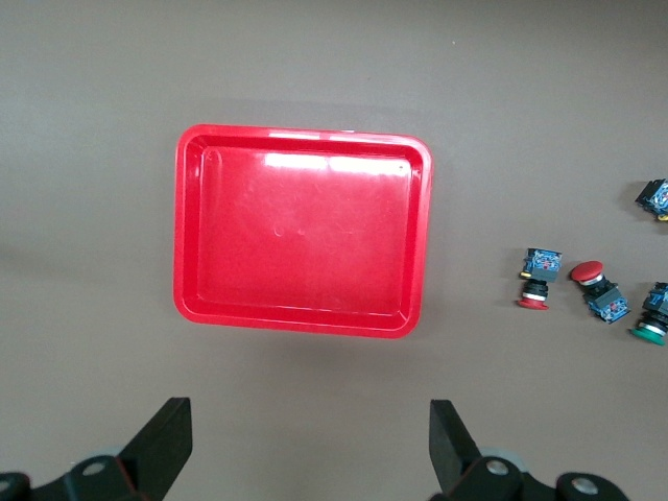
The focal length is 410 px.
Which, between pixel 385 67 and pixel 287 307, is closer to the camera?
pixel 385 67

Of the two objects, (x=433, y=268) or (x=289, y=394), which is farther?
(x=289, y=394)

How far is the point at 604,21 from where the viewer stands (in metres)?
0.496

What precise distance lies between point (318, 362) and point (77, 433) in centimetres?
39.9

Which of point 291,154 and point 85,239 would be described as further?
point 85,239

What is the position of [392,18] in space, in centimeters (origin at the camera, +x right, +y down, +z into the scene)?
(7.1, -30.0, 50.9)

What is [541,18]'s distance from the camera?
1.639 ft

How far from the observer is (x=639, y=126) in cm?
51.1

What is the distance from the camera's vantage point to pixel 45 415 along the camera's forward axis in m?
0.623

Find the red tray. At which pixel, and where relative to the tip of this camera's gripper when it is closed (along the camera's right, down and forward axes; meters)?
(303, 230), offset (-0.036, -0.096, 0.391)

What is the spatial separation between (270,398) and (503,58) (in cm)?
56.1

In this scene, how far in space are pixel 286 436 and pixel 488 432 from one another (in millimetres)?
298

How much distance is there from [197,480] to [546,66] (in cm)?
77.0

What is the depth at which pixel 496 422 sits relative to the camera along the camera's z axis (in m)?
0.581

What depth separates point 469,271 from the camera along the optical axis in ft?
1.810

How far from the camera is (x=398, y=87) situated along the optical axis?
52.1 cm

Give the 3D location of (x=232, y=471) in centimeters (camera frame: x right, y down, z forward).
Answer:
(-16.2, 33.3, 61.8)

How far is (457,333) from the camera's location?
1.856 ft
